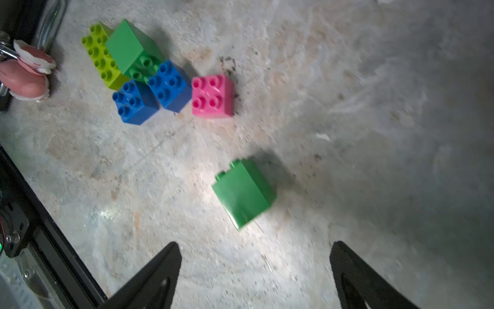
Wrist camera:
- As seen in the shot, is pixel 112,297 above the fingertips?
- No.
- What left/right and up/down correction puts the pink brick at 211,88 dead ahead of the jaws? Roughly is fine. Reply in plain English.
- Roughly 4 cm left and 7 cm up.
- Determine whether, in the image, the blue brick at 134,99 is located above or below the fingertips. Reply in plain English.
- In the image, the blue brick at 134,99 is above the fingertips.
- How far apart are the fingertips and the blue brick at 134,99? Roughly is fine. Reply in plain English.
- 17 cm away.
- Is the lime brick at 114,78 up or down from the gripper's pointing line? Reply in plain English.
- To aim directly at the lime brick at 114,78, the end effector must shift, in its own frame, up.
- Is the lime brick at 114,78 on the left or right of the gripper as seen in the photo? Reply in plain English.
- Hmm, left.
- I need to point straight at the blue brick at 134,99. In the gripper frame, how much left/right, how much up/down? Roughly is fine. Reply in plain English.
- It's 12 cm left and 6 cm up in the gripper's frame.
